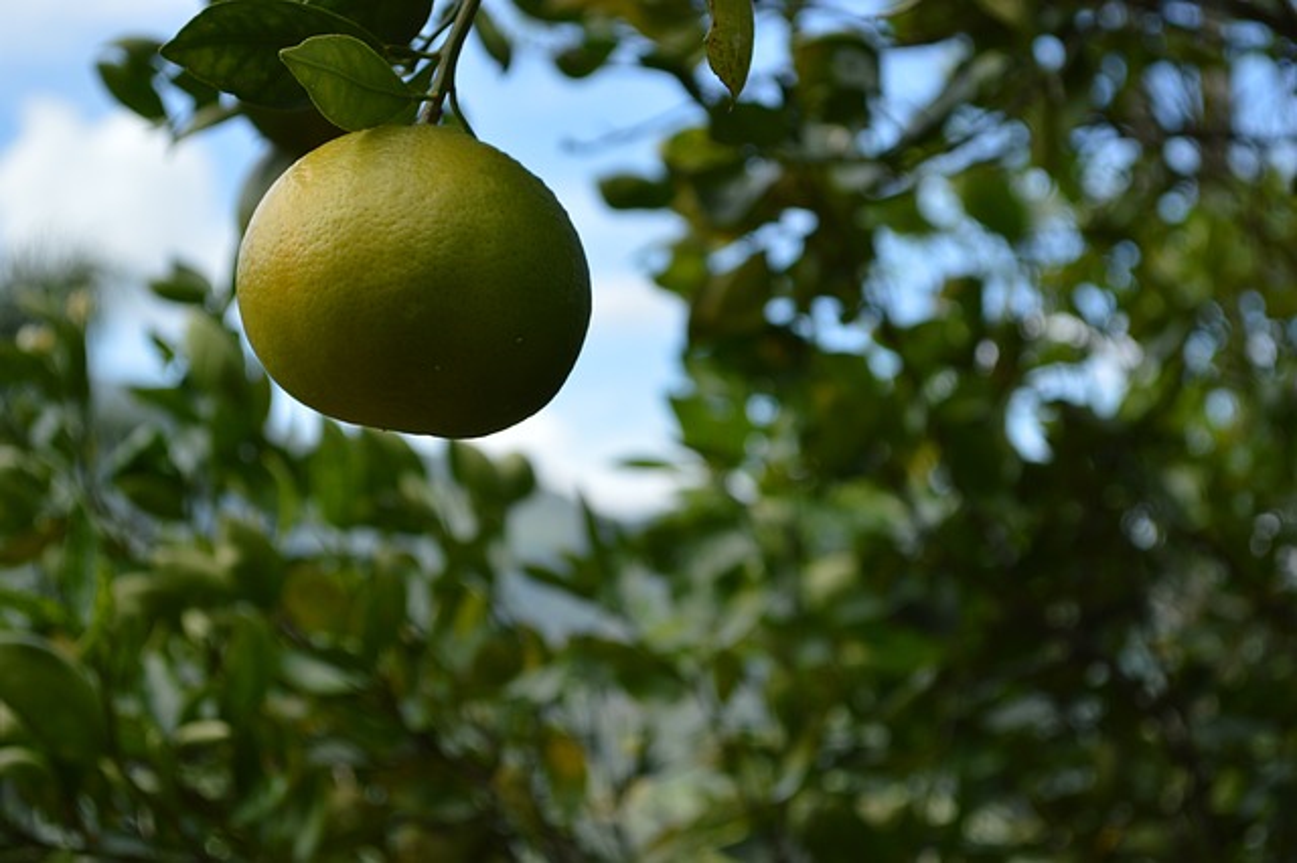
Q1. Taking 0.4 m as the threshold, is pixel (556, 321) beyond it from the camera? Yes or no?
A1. yes

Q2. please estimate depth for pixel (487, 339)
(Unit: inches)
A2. About 21.9 in.

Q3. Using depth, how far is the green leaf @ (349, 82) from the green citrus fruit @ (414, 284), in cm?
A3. It comes to 5.0 cm.

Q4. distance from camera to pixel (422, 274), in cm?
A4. About 55.4 cm.

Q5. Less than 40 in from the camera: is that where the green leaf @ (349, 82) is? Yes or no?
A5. yes

